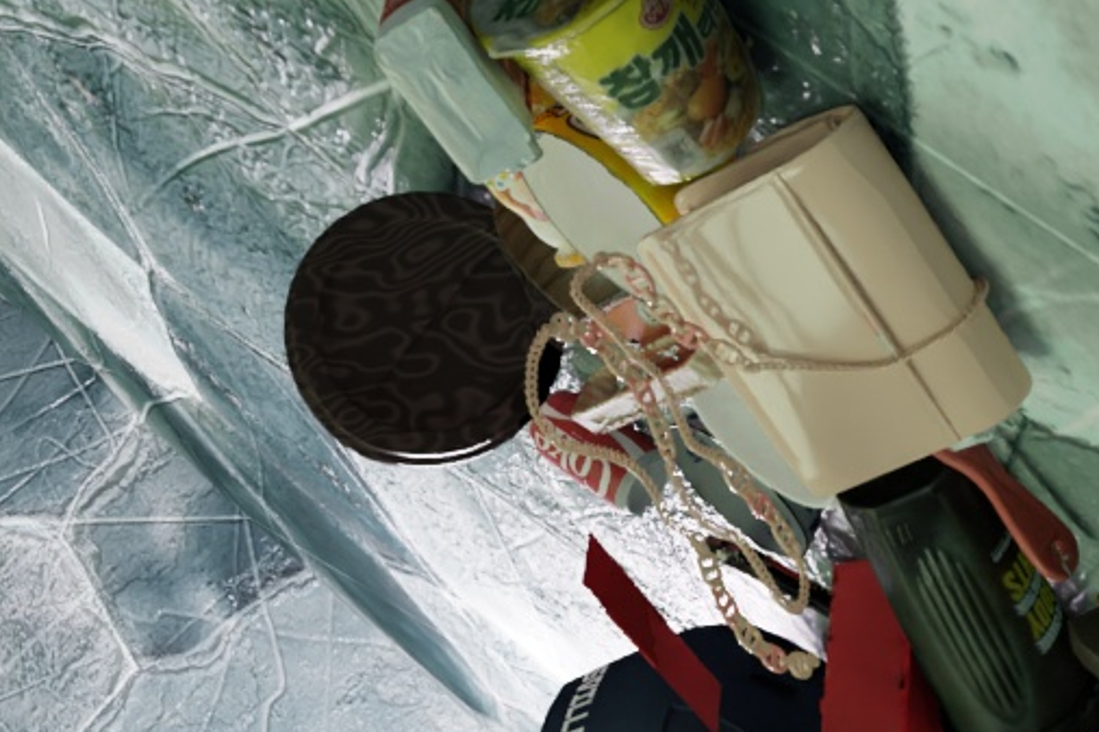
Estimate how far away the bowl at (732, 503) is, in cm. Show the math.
Edge pixels: (688, 417), (820, 523)
Actual span ≈ 10.2 cm
Span in pixels = √((820 − 688)² + (523 − 417)²) = 169 px
Focal length ≈ 1990 px
Depth = focal length × actual span / span in pixels = 1990 × 10.2 / 169 = 120.1 cm
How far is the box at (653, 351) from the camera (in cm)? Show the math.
Edge pixels: (576, 400), (698, 341)
Actual span ≈ 7.3 cm
Span in pixels = √((698 − 576)² + (400 − 341)²) = 136 px
Depth = focal length × actual span / span in pixels = 1990 × 7.3 / 136 = 106.8 cm
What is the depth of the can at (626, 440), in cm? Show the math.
Edge pixels: (532, 424), (650, 493)
Actual span ≈ 9.5 cm
Span in pixels = √((650 − 532)² + (493 − 424)²) = 137 px
Depth = focal length × actual span / span in pixels = 1990 × 9.5 / 137 = 138.0 cm
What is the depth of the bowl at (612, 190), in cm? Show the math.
Edge pixels: (539, 120), (677, 217)
Actual span ≈ 8.2 cm
Span in pixels = √((677 − 539)² + (217 − 120)²) = 169 px
Depth = focal length × actual span / span in pixels = 1990 × 8.2 / 169 = 96.6 cm
